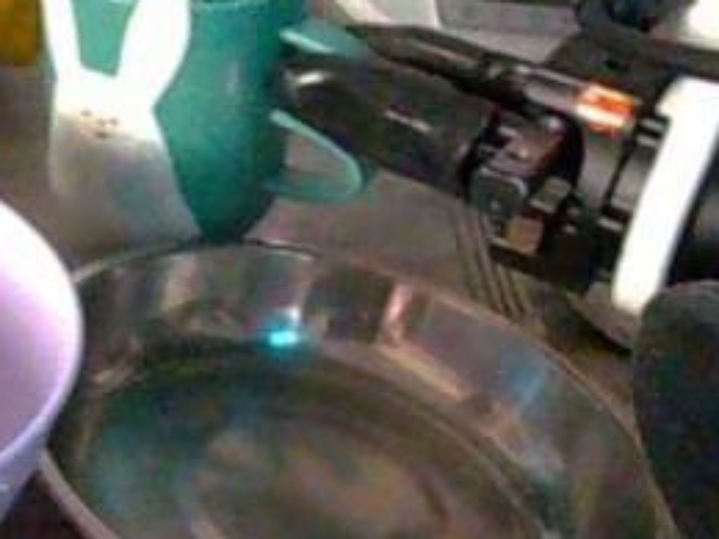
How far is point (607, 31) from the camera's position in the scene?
0.251m

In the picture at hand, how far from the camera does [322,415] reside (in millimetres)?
294

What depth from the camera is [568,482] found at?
0.292 m

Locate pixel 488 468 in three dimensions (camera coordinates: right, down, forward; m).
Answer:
(0.032, 0.051, 0.296)

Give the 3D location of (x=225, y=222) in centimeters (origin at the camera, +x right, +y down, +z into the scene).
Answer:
(-4.0, -1.4, 32.6)

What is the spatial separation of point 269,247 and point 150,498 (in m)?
0.091

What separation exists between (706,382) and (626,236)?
7.11 inches

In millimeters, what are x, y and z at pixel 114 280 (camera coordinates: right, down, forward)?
(-63, 3, 283)

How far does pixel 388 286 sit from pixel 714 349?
0.759 feet

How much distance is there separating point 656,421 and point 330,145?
0.706 ft

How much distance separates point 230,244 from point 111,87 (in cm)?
5.5

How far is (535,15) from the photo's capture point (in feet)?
2.113

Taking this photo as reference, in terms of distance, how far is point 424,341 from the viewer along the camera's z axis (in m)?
0.319

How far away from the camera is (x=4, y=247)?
23.3 cm

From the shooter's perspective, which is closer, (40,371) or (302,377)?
(40,371)

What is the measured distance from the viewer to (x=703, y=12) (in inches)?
9.67

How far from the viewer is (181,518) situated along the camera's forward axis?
0.250 m

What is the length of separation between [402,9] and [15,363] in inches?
16.20

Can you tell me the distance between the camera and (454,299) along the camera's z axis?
32.2 cm
